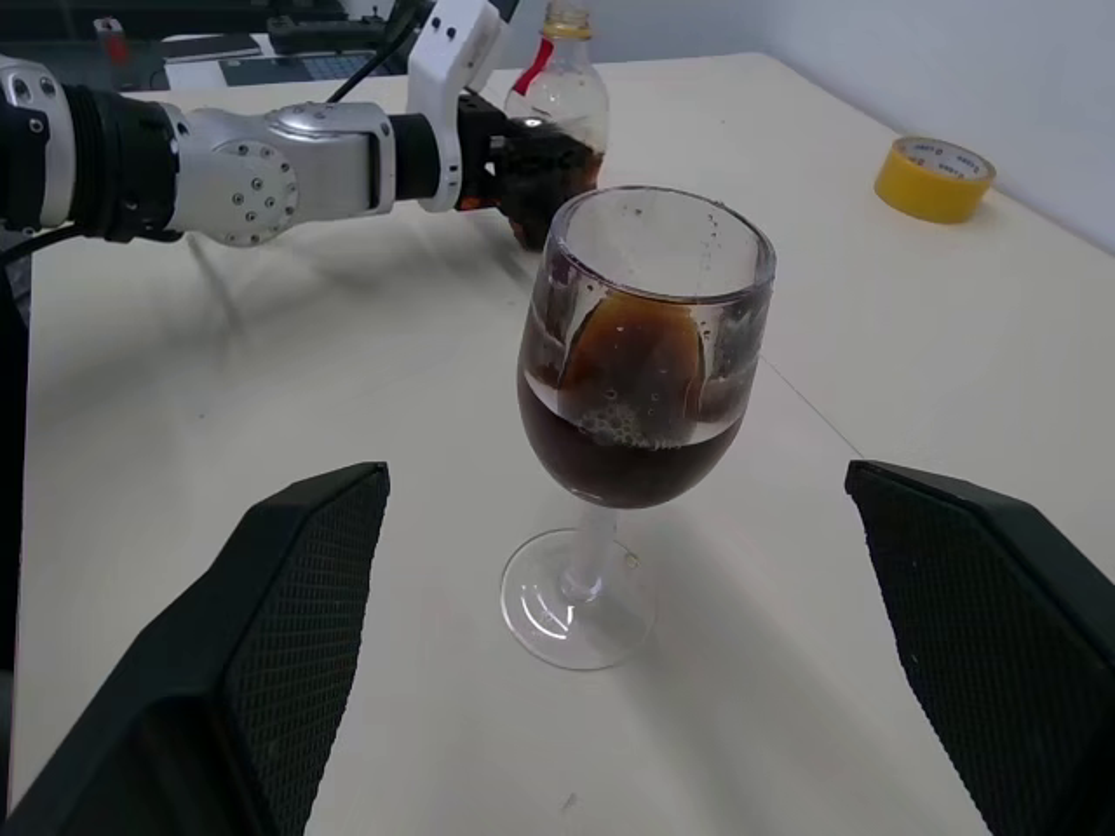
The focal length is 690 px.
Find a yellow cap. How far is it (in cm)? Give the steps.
Pixel: (934, 182)
Edges: (885, 159), (979, 199)
Size in the image = √((979 − 885)² + (199 − 159)²) = 102 px
True size ≈ 8.3 cm
Depth = focal length × true size ÷ size in the image = 690 × 8.3 ÷ 102 = 56.1 cm
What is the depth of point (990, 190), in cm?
63.7
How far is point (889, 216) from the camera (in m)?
0.578
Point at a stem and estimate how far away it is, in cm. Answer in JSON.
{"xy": [582, 582], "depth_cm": 29.0}
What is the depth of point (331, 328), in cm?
40.2
